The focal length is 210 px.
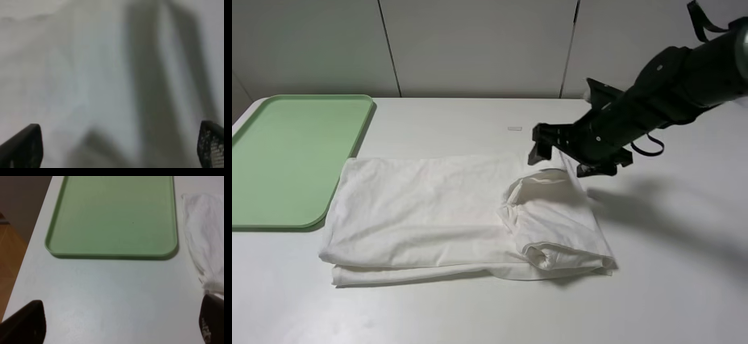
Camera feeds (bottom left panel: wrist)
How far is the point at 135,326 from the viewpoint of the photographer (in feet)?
1.08

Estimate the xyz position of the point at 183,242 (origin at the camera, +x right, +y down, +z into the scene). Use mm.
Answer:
(125, -35, 390)

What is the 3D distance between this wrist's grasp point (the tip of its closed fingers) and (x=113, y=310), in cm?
22.6

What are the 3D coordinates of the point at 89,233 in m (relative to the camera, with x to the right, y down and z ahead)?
(-0.050, -0.058, 0.429)

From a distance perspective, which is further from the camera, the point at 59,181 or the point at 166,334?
the point at 59,181

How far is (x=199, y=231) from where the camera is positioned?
0.38 m

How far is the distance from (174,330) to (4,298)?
1308mm

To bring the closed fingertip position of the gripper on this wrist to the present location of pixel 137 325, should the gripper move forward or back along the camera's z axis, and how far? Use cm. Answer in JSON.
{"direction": "forward", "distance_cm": 20.5}

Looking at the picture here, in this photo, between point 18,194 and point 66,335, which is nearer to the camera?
point 66,335

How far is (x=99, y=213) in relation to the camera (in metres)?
0.45

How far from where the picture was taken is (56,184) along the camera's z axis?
521 mm

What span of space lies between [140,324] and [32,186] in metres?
0.73

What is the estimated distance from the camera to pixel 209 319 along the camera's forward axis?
0.11 metres

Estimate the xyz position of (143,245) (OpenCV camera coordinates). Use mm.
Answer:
(54, -31, 399)

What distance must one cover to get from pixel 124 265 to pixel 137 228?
0.09m

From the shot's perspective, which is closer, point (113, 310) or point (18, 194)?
point (113, 310)

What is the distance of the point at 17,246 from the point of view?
1552 mm

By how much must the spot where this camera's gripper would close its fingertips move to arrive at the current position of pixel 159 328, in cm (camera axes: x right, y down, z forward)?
(6.4, 7.1, 19.9)

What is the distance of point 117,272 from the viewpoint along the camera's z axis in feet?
1.24

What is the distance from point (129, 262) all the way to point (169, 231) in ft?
0.33

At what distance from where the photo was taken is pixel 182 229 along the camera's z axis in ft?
1.32

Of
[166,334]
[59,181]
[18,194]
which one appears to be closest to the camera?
[166,334]

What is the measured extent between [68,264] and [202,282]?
0.23m

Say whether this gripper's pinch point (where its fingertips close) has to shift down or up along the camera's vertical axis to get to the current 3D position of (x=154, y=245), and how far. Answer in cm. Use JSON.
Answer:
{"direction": "up", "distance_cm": 6.1}

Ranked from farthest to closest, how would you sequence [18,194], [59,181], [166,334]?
[18,194] > [59,181] > [166,334]

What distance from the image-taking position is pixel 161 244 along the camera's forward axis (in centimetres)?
39.5
